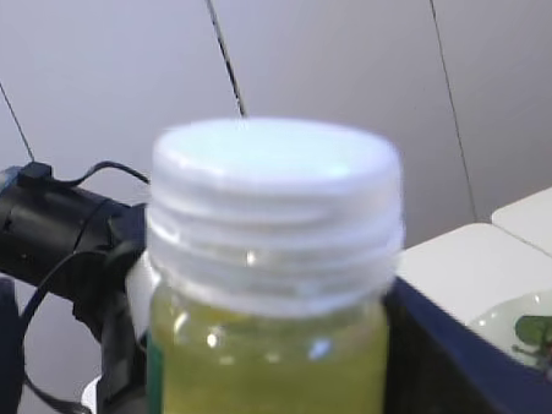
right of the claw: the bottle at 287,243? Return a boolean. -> true
